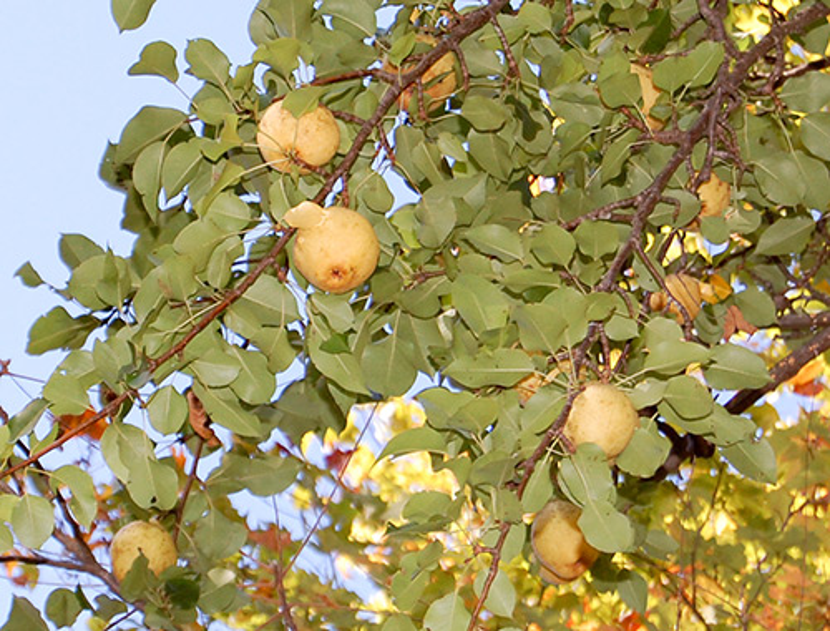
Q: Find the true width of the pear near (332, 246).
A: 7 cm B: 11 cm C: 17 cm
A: A
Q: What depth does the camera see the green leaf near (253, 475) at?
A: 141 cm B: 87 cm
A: A
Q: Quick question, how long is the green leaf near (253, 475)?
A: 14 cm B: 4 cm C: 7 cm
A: C
